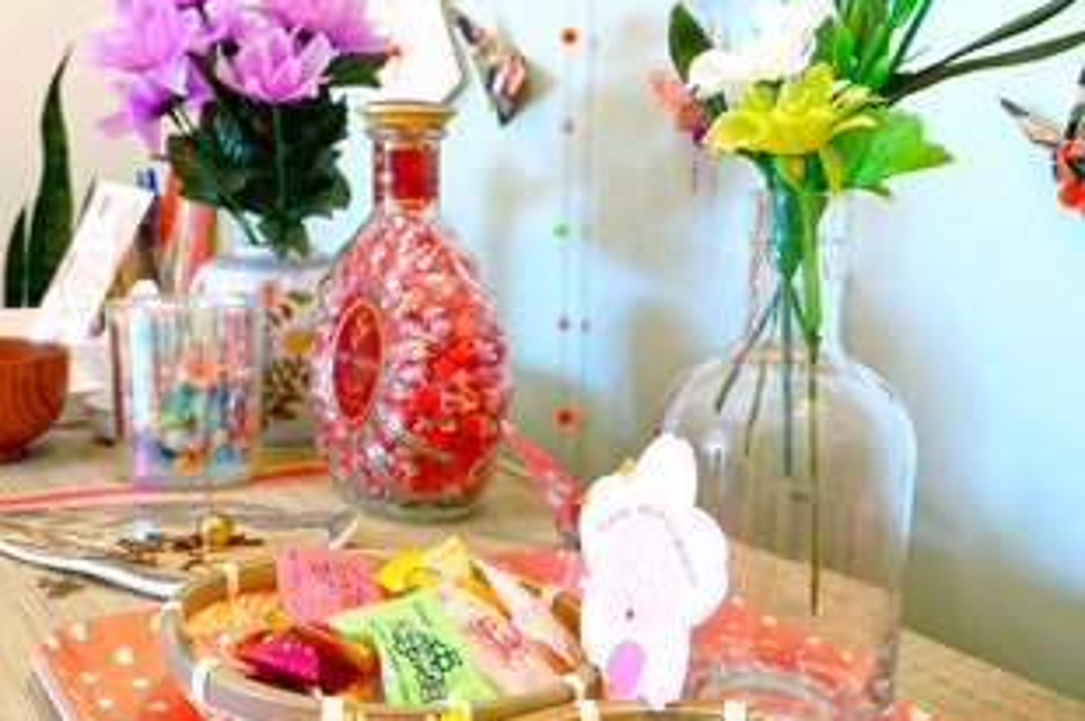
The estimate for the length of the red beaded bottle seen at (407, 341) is 25.6cm.
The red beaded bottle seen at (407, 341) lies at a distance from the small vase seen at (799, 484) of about 36.7cm.
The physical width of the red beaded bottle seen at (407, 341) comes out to 11.6cm.
